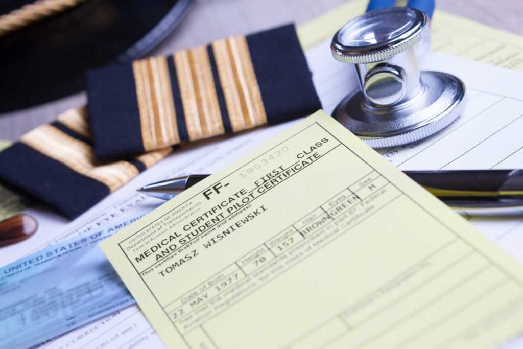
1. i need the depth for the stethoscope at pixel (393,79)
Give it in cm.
From the viewpoint of this photo, the stethoscope at pixel (393,79) is 25.6 cm away.
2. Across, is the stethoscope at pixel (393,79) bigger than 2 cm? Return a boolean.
true
